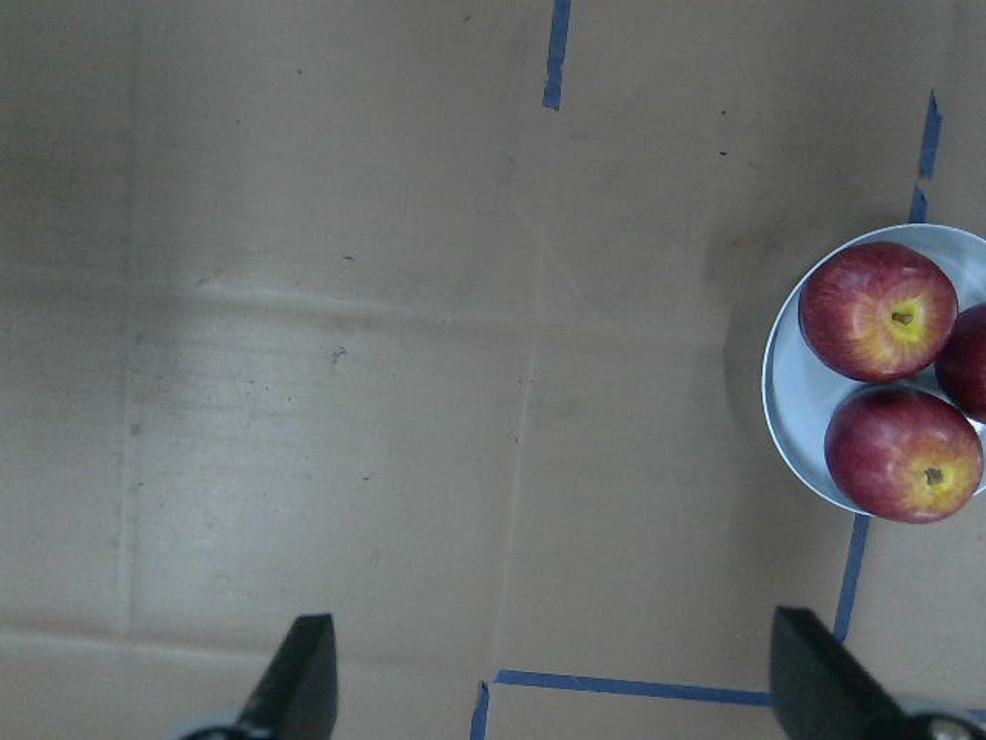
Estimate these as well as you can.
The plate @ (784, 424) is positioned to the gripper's right.
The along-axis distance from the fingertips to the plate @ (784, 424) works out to 11.8 inches.
